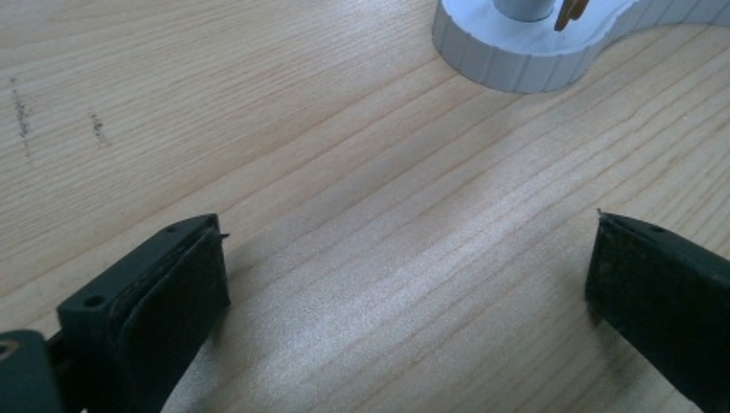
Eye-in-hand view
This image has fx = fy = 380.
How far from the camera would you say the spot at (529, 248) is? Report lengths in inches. approximately 4 in
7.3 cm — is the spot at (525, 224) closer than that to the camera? no
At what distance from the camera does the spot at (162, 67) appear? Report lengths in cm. approximately 13 cm
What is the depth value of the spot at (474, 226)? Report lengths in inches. approximately 4 in
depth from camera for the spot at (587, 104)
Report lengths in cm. approximately 12 cm
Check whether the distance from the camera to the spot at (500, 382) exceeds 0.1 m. no
